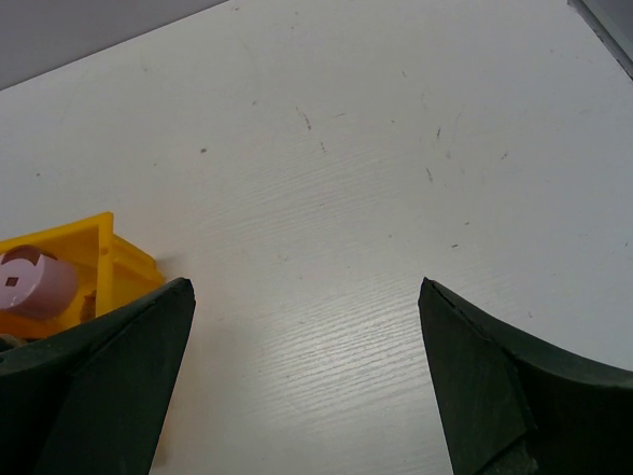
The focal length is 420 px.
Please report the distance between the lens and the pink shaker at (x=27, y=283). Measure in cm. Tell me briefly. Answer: Approximately 28.0 centimetres.
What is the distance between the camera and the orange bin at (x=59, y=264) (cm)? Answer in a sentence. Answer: The orange bin at (x=59, y=264) sits about 29.9 centimetres away.
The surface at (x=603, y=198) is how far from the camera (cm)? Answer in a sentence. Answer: It's roughly 31.9 centimetres from the lens.
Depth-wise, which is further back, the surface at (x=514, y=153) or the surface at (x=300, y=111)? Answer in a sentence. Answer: It's the surface at (x=300, y=111).
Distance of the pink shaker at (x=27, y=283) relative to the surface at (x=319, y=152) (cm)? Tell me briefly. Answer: Estimated: 25.5 centimetres.
